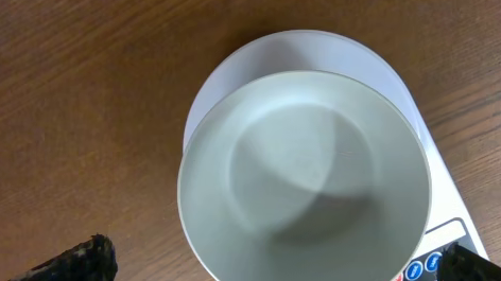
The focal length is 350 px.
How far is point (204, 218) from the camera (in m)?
0.182
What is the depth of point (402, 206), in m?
0.178
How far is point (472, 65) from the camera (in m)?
0.232
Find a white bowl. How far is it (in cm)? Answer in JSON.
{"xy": [305, 180], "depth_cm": 20.7}
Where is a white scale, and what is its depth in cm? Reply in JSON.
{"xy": [295, 49], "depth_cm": 19.7}
